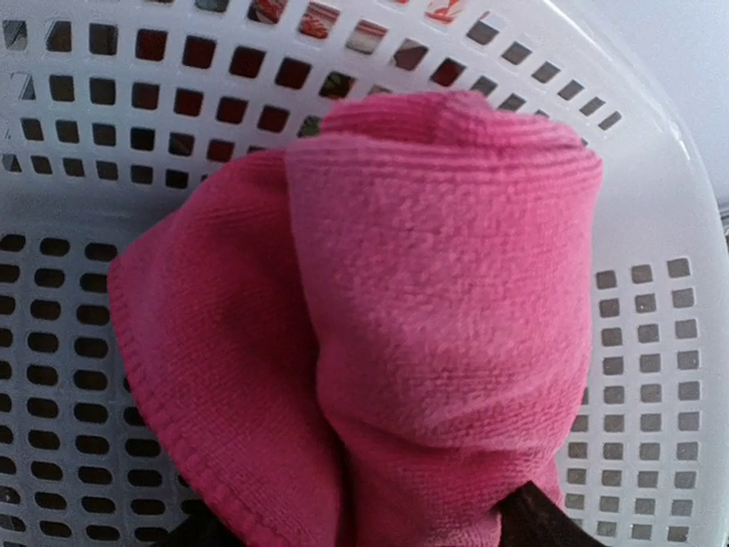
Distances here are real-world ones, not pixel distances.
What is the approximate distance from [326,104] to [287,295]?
0.147ft

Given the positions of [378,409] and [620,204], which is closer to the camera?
[378,409]

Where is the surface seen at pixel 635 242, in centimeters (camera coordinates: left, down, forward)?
(-9.0, -1.5, 11.1)

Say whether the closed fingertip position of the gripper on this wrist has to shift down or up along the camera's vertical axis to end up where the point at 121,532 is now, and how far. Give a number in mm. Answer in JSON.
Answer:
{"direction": "down", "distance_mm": 22}

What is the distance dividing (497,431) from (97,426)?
0.107 m

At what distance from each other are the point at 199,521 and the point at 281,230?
0.203 feet

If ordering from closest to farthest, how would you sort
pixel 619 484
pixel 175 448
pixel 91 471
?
pixel 175 448
pixel 91 471
pixel 619 484

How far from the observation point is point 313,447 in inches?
2.80

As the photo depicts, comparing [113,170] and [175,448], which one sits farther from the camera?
[113,170]

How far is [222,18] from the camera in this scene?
2.26 inches

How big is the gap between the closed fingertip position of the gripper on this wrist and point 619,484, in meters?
0.090

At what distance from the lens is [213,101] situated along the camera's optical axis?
7.6 centimetres

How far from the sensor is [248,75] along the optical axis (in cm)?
7.2

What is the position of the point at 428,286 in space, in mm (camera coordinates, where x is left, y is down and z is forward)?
(-8, 0, 54)

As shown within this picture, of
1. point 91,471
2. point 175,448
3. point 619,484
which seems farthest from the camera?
point 619,484

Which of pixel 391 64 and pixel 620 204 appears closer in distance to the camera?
pixel 391 64

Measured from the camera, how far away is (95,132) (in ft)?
0.244

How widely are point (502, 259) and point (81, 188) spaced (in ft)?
0.372

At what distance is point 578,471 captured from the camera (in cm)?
11.9

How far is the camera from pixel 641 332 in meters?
0.110

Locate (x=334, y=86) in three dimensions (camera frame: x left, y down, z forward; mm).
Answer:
(9, -44, 77)

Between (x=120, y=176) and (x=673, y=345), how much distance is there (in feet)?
0.590

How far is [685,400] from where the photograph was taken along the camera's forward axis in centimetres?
9.5

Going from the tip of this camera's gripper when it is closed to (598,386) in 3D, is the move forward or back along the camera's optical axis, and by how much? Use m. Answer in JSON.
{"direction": "forward", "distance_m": 0.026}

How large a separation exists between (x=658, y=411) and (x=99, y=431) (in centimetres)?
17.8

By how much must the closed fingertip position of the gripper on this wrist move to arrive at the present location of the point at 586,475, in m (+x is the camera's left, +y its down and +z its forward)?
(-0.078, 0.018, 0.023)

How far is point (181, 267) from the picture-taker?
7.1cm
